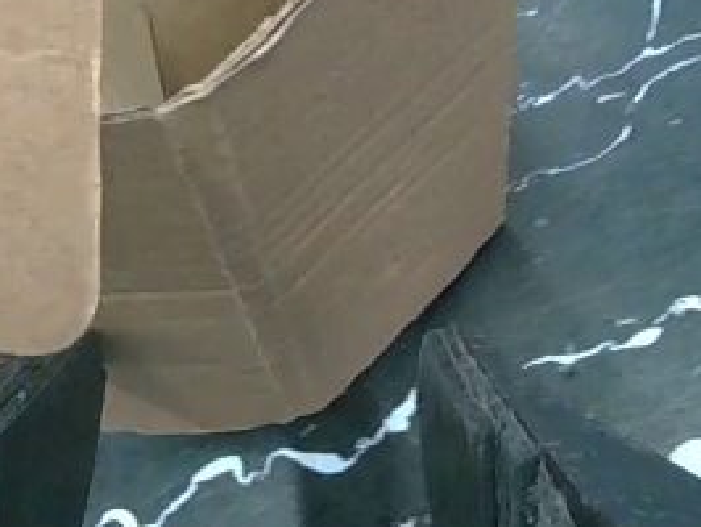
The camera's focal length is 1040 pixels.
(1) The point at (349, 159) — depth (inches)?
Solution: around 5.4 in
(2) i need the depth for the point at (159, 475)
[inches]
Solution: around 7.8 in
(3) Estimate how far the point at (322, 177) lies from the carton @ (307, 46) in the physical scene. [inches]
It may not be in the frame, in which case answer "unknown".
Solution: around 0.9 in
